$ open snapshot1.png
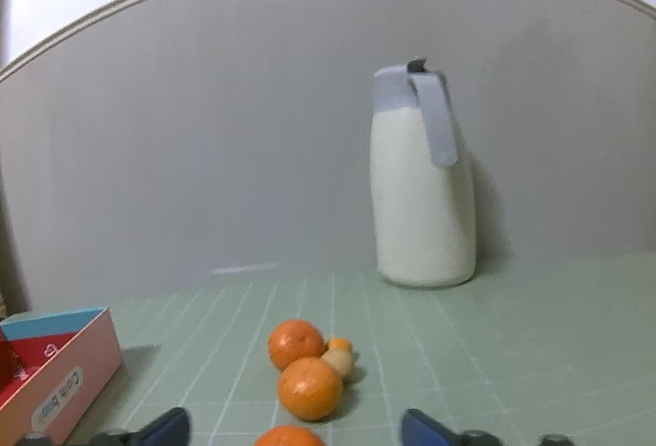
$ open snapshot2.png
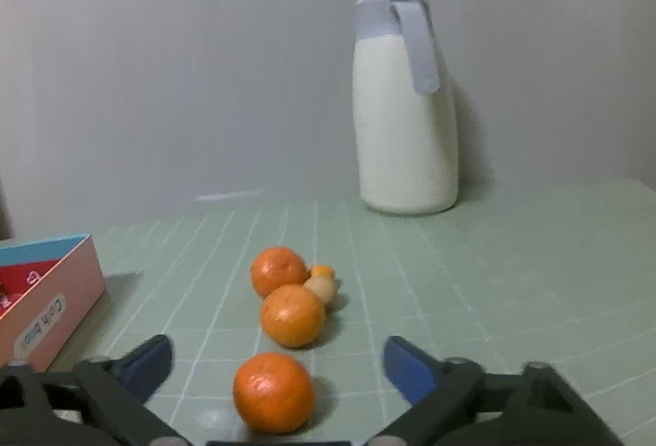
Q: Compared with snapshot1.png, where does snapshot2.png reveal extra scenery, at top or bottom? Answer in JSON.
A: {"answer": "bottom"}
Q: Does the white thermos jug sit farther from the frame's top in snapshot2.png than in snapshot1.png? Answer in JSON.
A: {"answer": "no"}
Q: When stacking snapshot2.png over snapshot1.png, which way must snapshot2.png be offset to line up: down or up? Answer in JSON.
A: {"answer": "down"}
